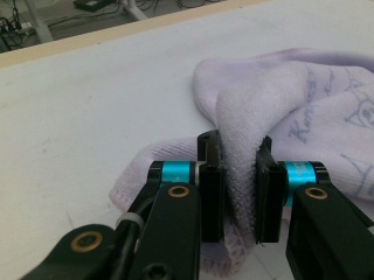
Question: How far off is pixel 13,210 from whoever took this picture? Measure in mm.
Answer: 162 millimetres.

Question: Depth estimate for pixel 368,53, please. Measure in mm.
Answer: 270 millimetres.

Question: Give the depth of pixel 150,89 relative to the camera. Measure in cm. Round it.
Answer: 24 centimetres.

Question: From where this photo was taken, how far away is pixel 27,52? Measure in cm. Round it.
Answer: 31 centimetres.

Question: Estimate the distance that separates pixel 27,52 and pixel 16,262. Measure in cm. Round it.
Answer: 25 centimetres.

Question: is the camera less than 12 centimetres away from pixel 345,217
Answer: Yes.

